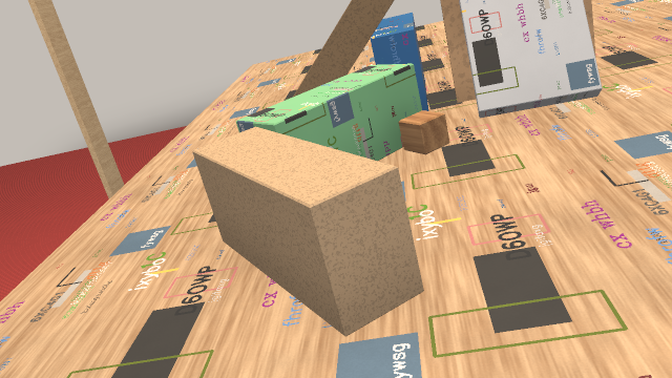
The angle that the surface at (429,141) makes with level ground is 90°.
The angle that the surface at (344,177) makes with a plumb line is 90°.
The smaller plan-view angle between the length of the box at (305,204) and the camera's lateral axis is 58°.
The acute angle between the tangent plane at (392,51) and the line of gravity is 0°.
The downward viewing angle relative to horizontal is 21°.
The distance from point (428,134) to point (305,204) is 0.21 meters.
